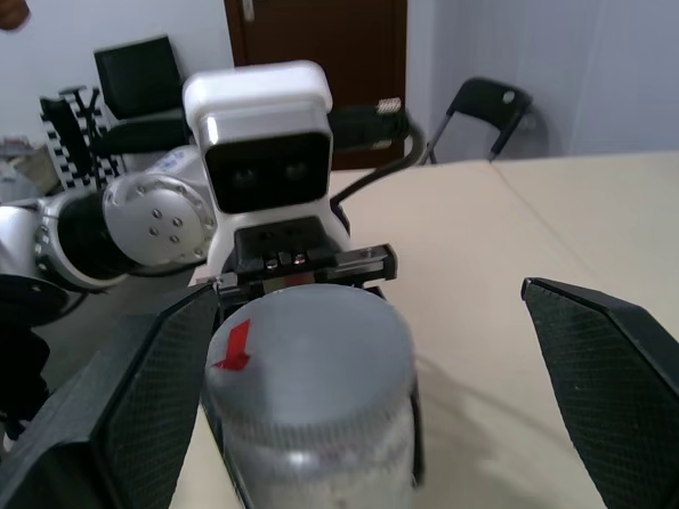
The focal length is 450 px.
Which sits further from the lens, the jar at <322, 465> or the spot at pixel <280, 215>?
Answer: The spot at pixel <280, 215>.
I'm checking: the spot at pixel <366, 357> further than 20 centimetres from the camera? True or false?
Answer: False.
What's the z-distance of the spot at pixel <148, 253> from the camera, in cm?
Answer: Approx. 26.7 centimetres.
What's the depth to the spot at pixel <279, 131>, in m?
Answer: Approx. 0.138 metres.
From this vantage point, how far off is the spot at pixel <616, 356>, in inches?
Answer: Approx. 2.8 inches.
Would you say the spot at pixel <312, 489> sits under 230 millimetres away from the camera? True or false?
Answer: True.
